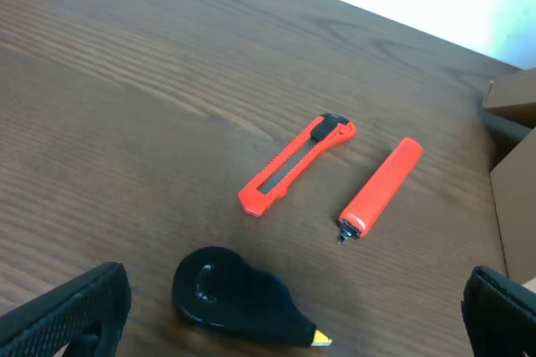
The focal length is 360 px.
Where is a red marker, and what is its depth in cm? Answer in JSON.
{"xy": [378, 187], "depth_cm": 26.9}
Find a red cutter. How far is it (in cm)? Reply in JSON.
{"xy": [294, 161], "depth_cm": 29.5}
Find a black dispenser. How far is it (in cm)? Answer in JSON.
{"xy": [233, 297], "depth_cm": 20.5}
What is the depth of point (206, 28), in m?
0.409
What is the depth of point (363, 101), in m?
0.398
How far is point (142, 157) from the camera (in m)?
0.271
